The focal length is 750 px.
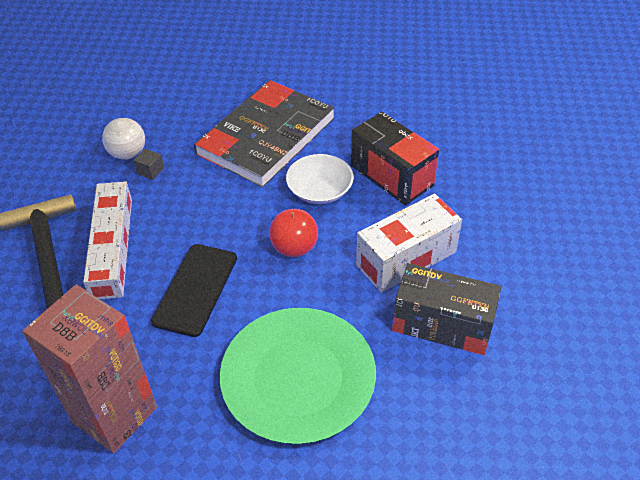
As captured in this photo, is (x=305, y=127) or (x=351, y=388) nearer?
(x=351, y=388)

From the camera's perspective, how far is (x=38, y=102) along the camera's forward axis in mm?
1325

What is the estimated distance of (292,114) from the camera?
1.257 m

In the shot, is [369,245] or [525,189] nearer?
[369,245]

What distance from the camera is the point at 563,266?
1.063 m

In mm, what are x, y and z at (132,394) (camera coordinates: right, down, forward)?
(-216, 178, 861)

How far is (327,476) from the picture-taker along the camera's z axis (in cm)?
86.3

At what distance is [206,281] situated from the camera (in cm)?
104.4

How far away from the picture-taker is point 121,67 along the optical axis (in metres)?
1.390

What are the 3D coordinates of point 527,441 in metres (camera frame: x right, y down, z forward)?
(0.246, 0.239, 0.888)

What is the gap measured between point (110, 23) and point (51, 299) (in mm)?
704

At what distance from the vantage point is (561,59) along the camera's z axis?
138.8cm

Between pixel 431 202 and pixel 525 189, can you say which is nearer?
pixel 431 202

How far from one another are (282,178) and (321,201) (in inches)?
4.13

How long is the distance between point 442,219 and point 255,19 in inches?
26.95

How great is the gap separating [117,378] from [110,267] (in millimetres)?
239

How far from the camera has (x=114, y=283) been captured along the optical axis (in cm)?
101.3
